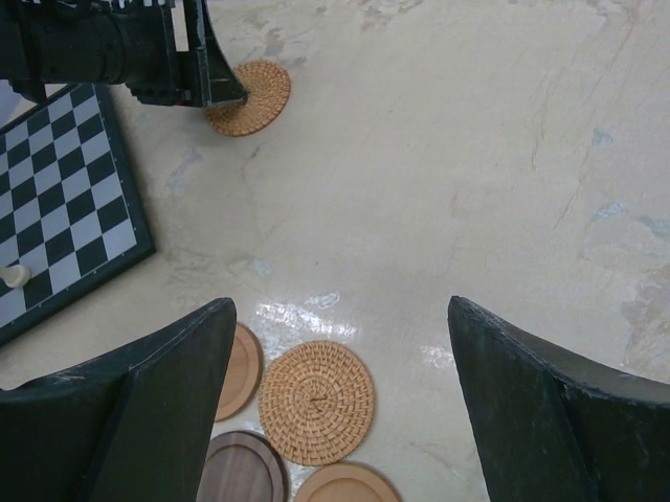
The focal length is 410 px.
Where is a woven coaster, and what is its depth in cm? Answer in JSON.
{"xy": [317, 391], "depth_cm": 33.7}
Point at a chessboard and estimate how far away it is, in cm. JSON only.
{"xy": [73, 222], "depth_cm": 45.8}
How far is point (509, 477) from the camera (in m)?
0.095
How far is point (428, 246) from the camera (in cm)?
36.0
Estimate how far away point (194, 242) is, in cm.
43.0
